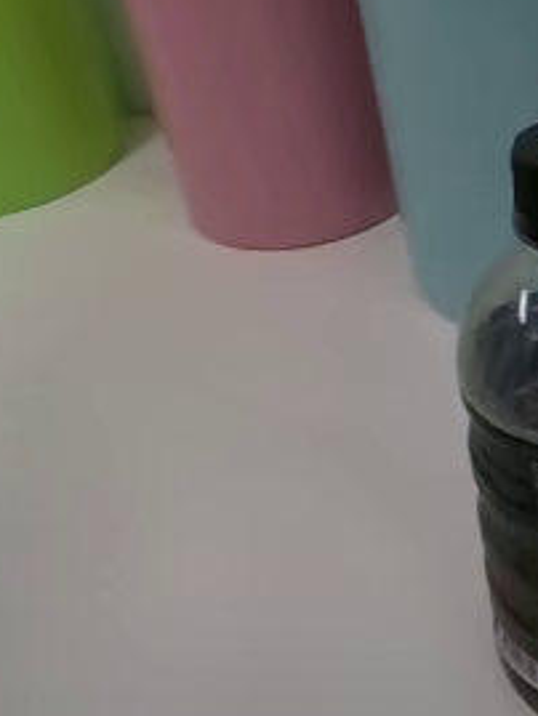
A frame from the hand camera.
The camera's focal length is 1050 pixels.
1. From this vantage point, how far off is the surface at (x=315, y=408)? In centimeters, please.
approx. 47.3 centimeters
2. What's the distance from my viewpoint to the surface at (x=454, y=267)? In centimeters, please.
approx. 47.9 centimeters
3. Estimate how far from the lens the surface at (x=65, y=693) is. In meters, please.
approx. 0.379 meters
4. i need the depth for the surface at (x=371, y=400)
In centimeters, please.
approx. 47.0 centimeters
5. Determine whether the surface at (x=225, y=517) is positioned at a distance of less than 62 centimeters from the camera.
yep
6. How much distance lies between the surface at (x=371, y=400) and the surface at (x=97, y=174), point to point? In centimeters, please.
approx. 33.9 centimeters
